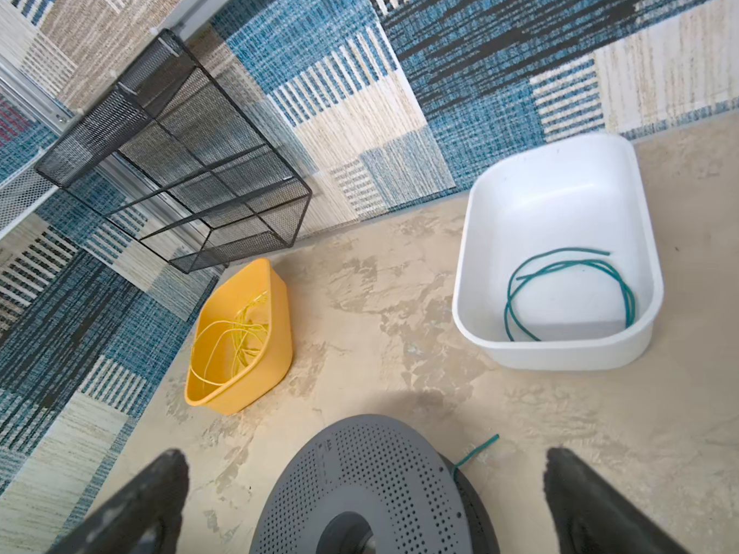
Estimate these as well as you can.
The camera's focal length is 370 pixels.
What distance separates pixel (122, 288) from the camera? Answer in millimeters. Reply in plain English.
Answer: In camera coordinates, pixel (122, 288) has a depth of 769mm.
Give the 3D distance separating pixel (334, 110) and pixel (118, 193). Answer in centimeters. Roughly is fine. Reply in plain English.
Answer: The direct distance between pixel (334, 110) and pixel (118, 193) works out to 55cm.
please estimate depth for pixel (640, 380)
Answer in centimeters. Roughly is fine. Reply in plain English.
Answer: Pixel (640, 380) appears at a camera distance of 30cm.
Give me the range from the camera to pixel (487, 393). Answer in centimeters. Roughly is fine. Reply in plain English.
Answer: Looking through the camera, pixel (487, 393) is about 36cm away.
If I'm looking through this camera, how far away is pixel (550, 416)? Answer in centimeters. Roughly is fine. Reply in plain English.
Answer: The estimated depth of pixel (550, 416) from the camera is 32cm.
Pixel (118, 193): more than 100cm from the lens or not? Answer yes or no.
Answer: no
